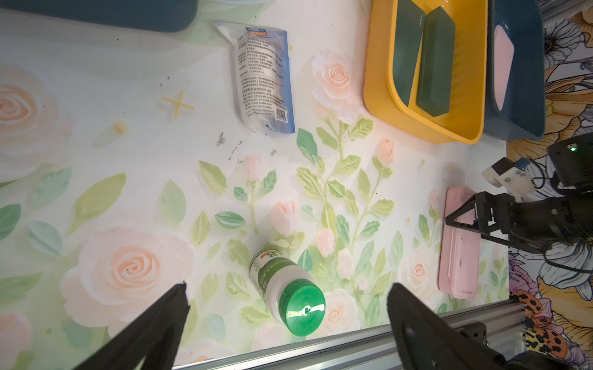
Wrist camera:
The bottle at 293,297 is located 9.0 cm from the end effector's fingertips.
